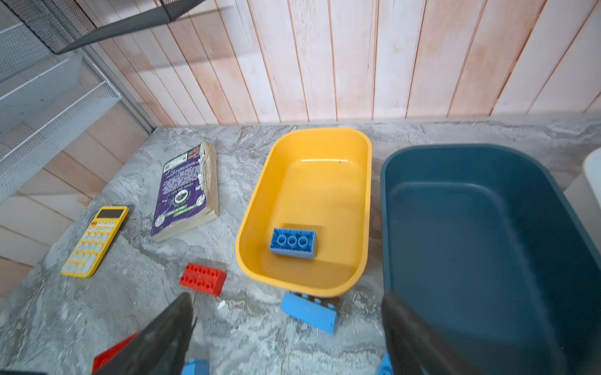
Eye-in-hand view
Question: From the fingertips, how would one move along the gripper's axes to arrive at the tipped blue brick in cm? Roughly is fine. Write numbers in words.
Answer: three centimetres right, fourteen centimetres down and nine centimetres forward

Question: How far is the fingertip position from the dark teal plastic tub at pixel column 455, row 233 in cm? Roughly is fine. Write numbers in words.
Answer: twenty-eight centimetres

Question: sideways move needed to align with the rounded yellow plastic tub at pixel column 257, row 194 in cm? Roughly is fine. Write numbers in words.
Answer: four centimetres left

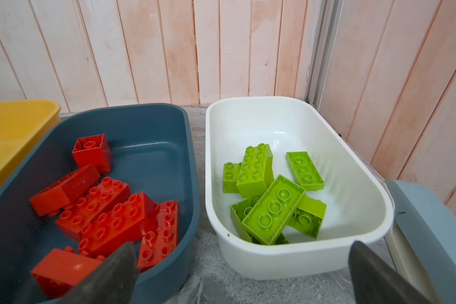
Question: How far is the fingertip position from the teal tub at pixel column 147, row 148 in cm? Roughly is fine. Write numbers in words.
Answer: twenty-eight centimetres

Question: sideways move needed to align with the white tub at pixel column 265, row 121 in cm? Roughly is fine. Write numbers in words.
Answer: five centimetres right

